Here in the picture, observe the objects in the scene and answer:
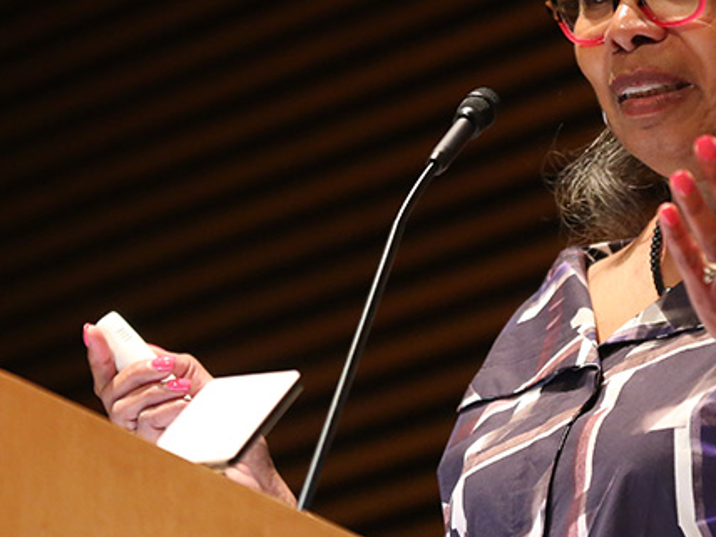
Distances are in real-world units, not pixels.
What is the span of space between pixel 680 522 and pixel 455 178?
7069 mm

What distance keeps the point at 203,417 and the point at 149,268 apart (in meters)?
8.65

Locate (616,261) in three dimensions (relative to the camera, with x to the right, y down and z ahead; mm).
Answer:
(261, -7, 4748)

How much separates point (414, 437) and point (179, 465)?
8424 millimetres

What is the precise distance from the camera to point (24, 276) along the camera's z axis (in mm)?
12620

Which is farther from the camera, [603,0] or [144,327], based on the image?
[144,327]

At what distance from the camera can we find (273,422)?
3.41 metres

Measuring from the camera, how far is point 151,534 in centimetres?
253

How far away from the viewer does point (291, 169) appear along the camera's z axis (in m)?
11.6

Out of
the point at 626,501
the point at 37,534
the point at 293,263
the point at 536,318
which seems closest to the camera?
the point at 37,534

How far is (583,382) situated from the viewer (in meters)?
4.30

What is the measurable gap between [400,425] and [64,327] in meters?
1.55

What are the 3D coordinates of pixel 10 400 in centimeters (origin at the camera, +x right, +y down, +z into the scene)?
(-18, 7, 244)

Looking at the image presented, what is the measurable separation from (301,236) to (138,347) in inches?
297

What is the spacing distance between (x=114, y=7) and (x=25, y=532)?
9943mm

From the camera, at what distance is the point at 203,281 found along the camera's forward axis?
11.8 metres

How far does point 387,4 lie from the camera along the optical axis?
11.2 meters

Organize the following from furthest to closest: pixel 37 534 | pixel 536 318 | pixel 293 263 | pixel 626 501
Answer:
pixel 293 263, pixel 536 318, pixel 626 501, pixel 37 534

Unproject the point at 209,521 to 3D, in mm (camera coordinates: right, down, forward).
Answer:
(-81, 138, 2575)

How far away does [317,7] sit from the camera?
453 inches

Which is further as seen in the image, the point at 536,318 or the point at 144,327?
the point at 144,327

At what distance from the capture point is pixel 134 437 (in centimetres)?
257
